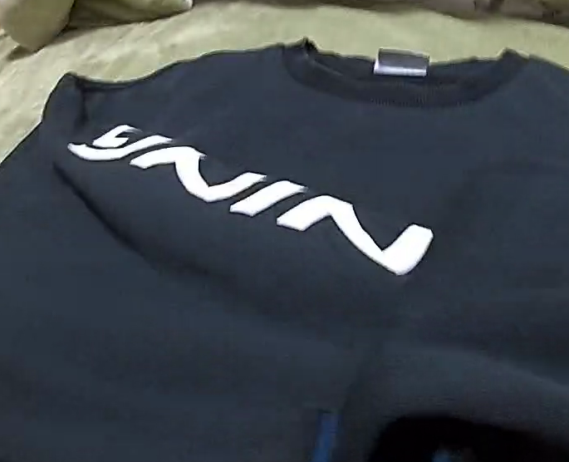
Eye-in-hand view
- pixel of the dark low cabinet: Not in the image
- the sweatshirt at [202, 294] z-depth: 20.8 centimeters
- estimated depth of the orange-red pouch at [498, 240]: Orange-red pouch not visible
